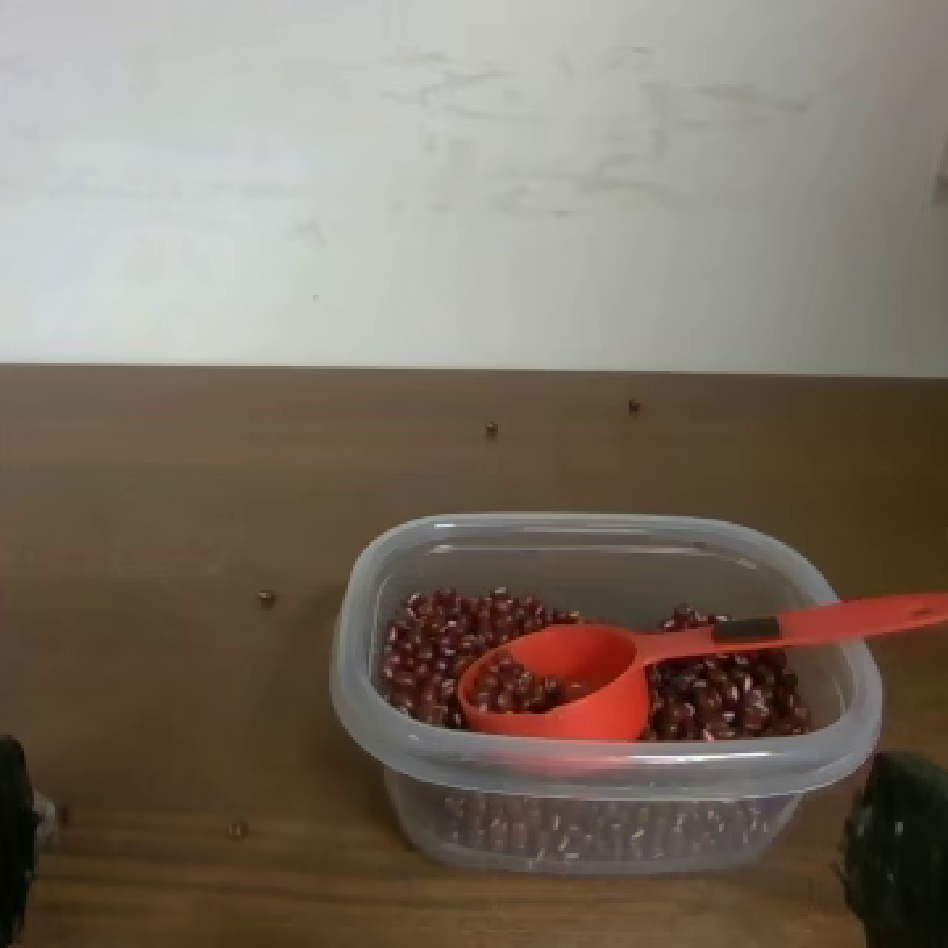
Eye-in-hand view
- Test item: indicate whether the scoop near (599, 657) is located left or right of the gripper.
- right
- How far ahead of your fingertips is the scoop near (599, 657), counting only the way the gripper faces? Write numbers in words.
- six inches
